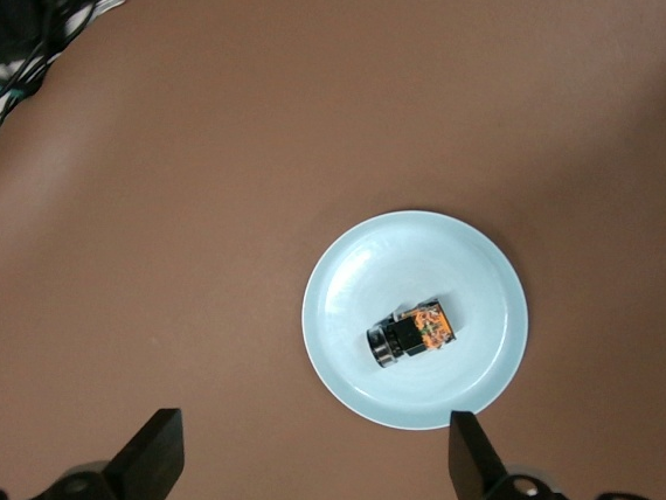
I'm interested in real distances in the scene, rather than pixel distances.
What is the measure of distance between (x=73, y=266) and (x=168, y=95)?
0.193 metres

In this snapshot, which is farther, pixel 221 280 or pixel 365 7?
pixel 221 280

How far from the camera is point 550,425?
0.374 metres

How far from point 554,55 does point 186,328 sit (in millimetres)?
396

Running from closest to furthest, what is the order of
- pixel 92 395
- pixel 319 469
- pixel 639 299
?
pixel 639 299, pixel 319 469, pixel 92 395

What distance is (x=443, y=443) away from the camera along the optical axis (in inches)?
15.48

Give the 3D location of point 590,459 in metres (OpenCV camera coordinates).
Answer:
(0.219, 0.178, 0.370)

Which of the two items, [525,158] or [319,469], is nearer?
[525,158]

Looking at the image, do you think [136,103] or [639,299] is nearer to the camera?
[639,299]

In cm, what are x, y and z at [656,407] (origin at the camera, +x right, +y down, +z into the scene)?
(26.5, 12.9, 35.7)

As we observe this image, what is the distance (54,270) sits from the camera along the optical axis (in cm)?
45.5

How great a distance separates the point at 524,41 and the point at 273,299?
0.980 feet

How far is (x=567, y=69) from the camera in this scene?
0.352 meters

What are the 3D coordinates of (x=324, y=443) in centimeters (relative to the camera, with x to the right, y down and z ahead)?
(-0.8, 18.0, 41.5)

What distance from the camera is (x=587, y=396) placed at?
14.44 inches

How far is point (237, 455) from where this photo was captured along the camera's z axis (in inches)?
17.02

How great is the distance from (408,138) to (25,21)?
354 mm

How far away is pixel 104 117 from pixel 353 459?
39.5cm

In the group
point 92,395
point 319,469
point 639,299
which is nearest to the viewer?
point 639,299

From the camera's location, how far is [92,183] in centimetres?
43.9

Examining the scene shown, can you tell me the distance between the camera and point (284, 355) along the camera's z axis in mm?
415

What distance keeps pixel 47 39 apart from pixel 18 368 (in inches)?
12.83

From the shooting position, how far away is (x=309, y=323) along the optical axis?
392mm
